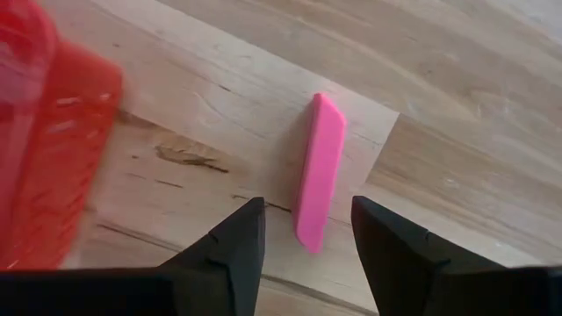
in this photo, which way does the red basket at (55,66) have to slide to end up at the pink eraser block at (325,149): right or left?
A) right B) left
A)
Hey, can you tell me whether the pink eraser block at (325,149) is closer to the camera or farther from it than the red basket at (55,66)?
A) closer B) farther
B)
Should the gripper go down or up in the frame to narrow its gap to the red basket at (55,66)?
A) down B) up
B)
